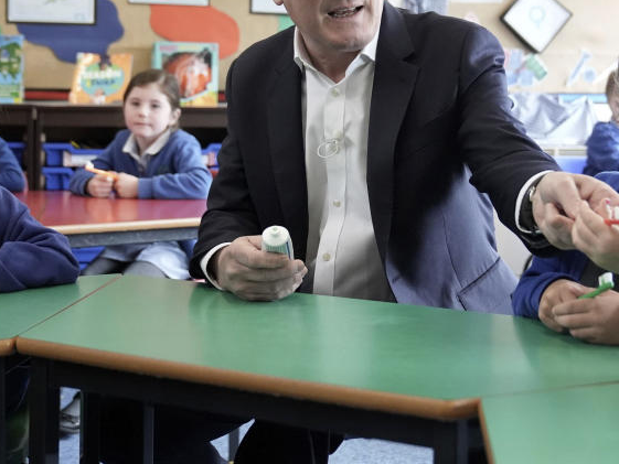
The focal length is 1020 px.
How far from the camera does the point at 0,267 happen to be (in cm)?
178

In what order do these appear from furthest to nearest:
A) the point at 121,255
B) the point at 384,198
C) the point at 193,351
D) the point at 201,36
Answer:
the point at 201,36, the point at 121,255, the point at 384,198, the point at 193,351

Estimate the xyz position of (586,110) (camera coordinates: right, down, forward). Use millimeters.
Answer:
(1371, -601, 4954)

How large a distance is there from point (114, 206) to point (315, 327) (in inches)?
76.3

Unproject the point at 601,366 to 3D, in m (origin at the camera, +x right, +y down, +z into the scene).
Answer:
(0.36, 0.17, 1.25)

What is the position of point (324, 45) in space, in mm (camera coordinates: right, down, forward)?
(30, -357, 1947)

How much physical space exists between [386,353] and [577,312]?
278 millimetres

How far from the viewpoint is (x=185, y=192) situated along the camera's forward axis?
11.7 ft

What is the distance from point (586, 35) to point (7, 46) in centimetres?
273

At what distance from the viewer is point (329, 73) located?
2.02 metres

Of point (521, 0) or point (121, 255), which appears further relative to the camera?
point (521, 0)

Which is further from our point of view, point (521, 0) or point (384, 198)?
point (521, 0)

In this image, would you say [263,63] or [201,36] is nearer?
[263,63]

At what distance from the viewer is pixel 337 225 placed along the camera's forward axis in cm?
193

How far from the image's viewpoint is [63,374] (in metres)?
1.45

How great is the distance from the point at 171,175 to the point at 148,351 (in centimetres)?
227

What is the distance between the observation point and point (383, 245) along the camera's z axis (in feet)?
6.14

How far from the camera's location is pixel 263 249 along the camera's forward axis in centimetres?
166

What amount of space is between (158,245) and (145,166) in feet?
1.63

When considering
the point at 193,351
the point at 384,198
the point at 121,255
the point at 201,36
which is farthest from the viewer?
the point at 201,36

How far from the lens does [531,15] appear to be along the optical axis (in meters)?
4.91

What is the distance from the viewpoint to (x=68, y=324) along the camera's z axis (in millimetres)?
1545

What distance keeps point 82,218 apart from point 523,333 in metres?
1.76
